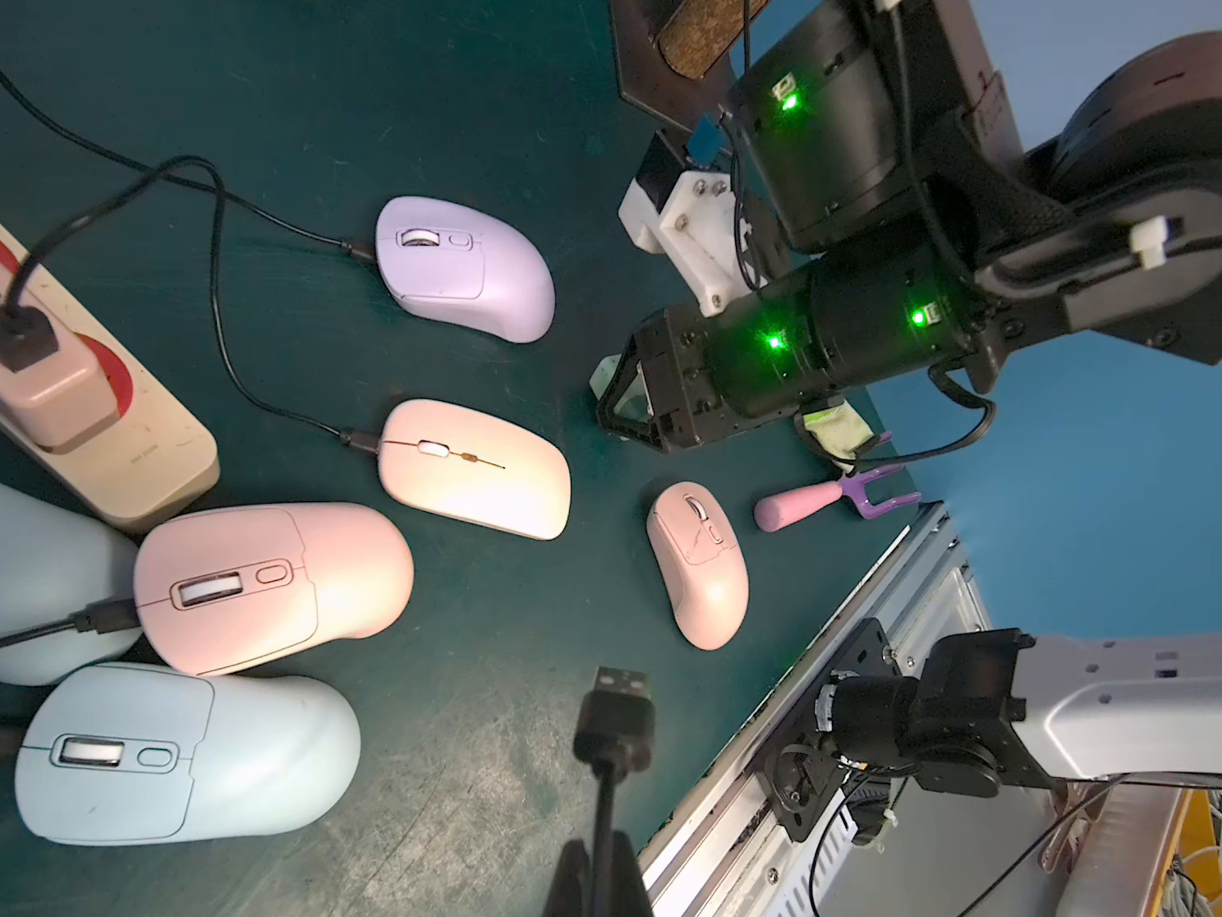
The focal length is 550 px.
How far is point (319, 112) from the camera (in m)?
0.294
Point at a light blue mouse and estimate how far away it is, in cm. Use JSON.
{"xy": [183, 752], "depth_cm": 19.7}
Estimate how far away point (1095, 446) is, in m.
0.506
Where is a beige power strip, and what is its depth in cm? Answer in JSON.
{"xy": [157, 474], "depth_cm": 20.9}
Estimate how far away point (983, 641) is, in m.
0.365
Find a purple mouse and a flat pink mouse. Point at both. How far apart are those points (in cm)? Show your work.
Purple mouse: pixel (464, 270), depth: about 29.5 cm
Flat pink mouse: pixel (477, 467), depth: about 28.7 cm
Offset in the image plane: about 10.0 cm
Depth offset = 29.5 - 28.7 = 0.8 cm
Straight-line distance = sqrt(offset in the image plane^2 + depth offset^2) = sqrt(10.0^2 + 0.8^2) = 10.0 cm
